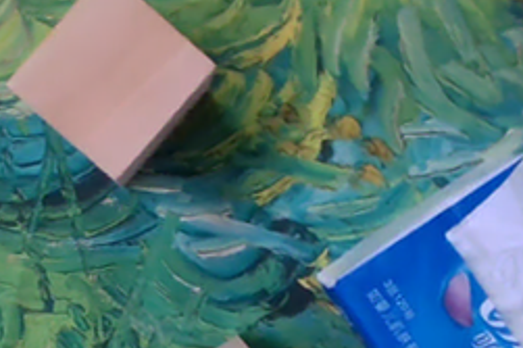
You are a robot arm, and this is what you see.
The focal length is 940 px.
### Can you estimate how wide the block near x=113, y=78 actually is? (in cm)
6.1

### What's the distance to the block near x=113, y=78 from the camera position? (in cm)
36.9

